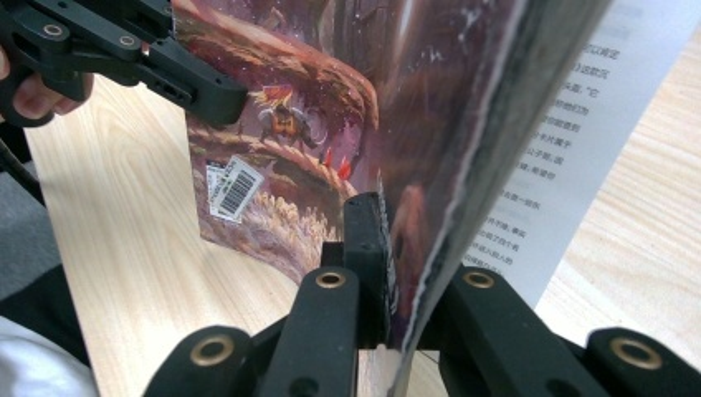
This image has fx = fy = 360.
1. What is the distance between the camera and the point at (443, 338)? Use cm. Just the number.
7.5
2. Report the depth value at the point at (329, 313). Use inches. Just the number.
2.4
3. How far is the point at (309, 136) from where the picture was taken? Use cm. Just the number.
15.3
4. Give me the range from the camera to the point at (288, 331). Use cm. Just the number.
5.6
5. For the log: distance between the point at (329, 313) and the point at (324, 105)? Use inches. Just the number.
3.9
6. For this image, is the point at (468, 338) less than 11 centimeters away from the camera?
Yes
